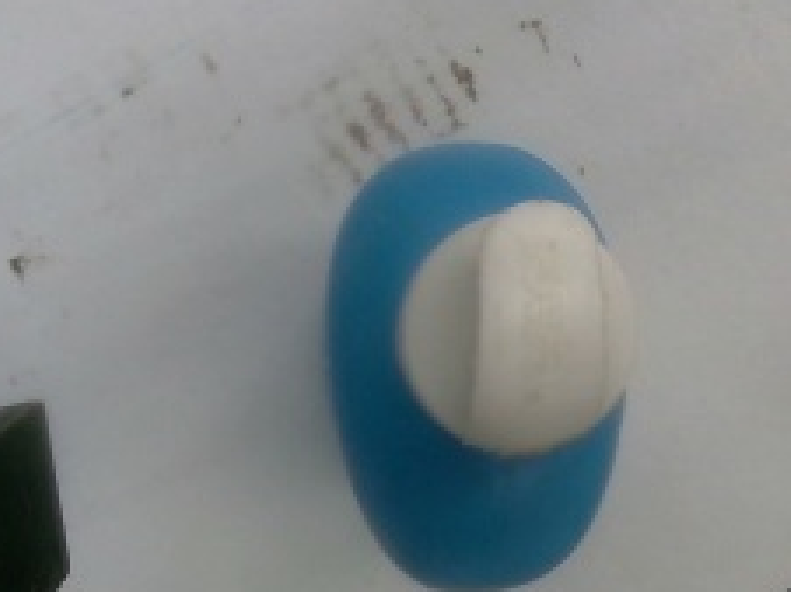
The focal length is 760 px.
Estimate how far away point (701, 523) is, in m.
0.300
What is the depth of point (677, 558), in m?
0.301
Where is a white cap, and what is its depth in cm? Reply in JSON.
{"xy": [519, 310], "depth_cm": 9.4}
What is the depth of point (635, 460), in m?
0.297
